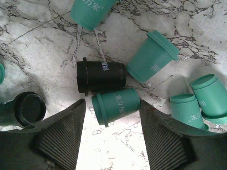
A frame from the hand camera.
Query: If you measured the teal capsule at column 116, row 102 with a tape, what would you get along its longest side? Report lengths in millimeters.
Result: 44 millimeters
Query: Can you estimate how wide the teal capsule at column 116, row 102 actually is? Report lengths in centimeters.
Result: 2.7 centimeters
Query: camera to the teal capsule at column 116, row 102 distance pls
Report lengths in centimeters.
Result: 12.7 centimeters
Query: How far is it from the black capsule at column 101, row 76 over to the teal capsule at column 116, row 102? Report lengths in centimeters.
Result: 2.8 centimeters
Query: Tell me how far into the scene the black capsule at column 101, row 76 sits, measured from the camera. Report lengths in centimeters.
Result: 11.9 centimeters
